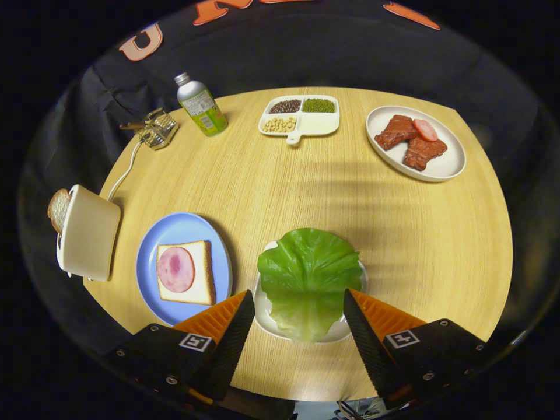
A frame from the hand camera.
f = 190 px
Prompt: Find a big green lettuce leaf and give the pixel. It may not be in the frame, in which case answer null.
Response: (308, 279)

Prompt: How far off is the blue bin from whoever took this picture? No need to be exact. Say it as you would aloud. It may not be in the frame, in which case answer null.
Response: null

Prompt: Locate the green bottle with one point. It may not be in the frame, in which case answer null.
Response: (201, 106)

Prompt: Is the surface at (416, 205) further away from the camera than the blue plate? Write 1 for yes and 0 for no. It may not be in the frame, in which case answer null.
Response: 0

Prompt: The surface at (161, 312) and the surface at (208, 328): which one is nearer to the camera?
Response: The surface at (208, 328)

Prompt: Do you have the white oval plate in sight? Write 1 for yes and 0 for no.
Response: 1

